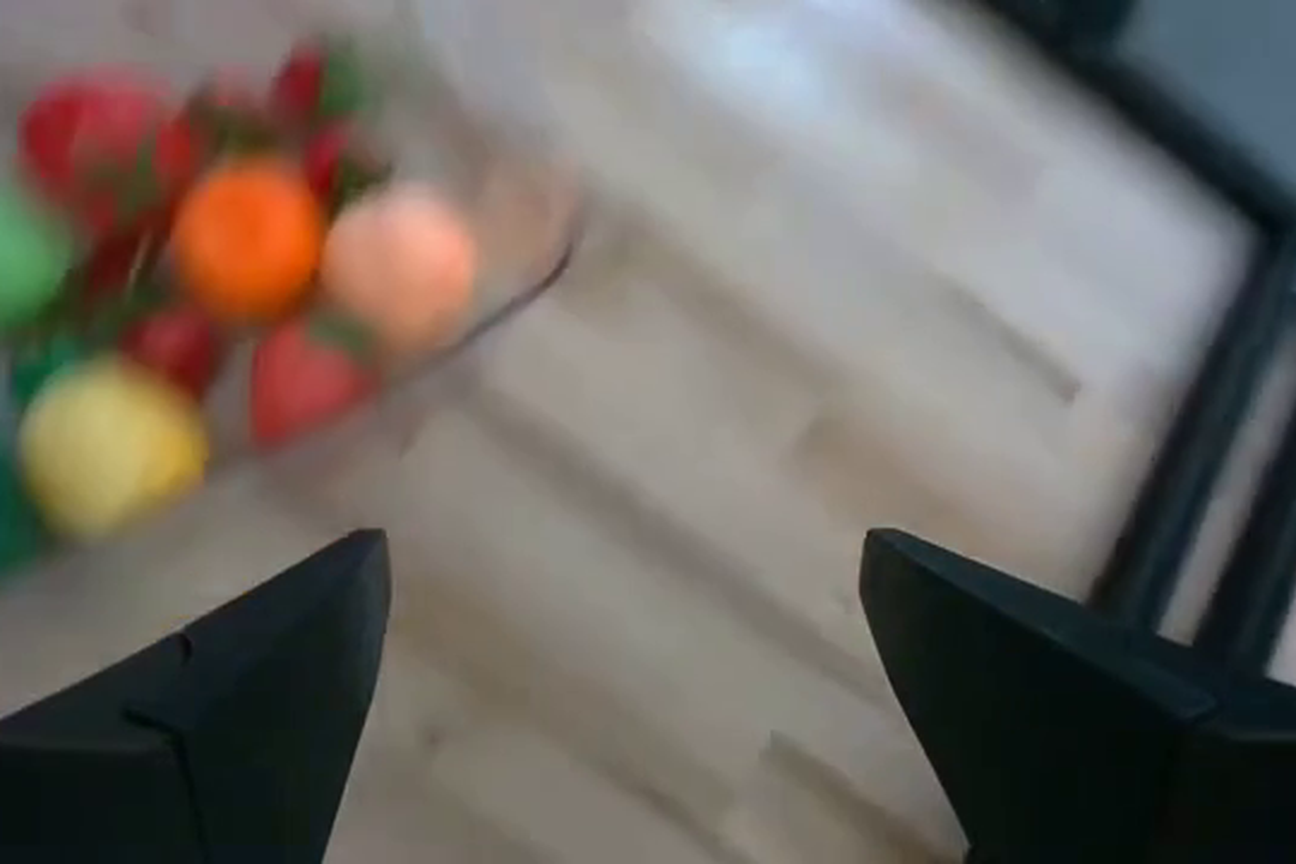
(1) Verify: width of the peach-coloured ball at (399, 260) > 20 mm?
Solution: yes
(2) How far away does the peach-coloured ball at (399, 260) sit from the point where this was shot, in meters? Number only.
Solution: 0.270
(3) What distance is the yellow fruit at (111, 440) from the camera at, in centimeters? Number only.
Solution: 23.9
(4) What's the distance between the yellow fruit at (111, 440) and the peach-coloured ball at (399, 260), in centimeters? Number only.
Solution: 10.7
